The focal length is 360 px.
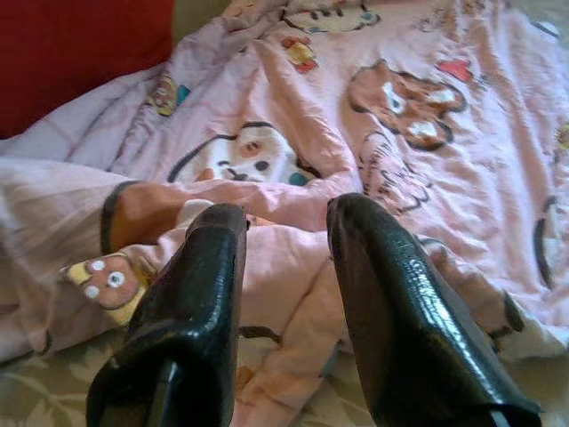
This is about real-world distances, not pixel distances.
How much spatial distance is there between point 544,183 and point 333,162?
27.4cm

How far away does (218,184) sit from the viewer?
0.38 metres

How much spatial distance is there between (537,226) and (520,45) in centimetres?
44.8

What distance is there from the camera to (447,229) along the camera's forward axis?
1.295 ft

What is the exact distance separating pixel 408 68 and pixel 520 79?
0.615 feet

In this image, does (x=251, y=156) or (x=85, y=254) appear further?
(x=251, y=156)

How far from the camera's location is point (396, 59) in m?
0.65

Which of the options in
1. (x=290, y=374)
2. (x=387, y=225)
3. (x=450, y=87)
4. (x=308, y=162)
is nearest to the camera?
(x=387, y=225)

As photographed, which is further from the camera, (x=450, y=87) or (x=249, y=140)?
(x=450, y=87)

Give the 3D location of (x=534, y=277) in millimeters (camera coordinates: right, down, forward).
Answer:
(264, 70, 364)

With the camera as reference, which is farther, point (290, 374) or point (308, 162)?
point (308, 162)

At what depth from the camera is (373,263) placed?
0.221 feet

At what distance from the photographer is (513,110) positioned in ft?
1.81

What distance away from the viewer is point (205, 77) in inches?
23.49

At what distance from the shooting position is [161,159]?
47.1cm

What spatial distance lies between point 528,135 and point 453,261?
36.3cm

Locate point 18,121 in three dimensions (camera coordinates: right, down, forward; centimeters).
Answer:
(-33.1, -11.3, 45.3)

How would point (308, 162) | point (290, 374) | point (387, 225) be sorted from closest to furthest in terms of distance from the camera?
point (387, 225) → point (290, 374) → point (308, 162)

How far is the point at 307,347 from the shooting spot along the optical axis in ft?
0.88

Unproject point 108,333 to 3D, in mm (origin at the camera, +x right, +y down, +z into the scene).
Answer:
(-162, 116, 337)

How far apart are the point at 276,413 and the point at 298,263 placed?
118 millimetres

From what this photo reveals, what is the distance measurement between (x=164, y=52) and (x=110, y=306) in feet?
1.71

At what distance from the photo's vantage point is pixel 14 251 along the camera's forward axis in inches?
11.88
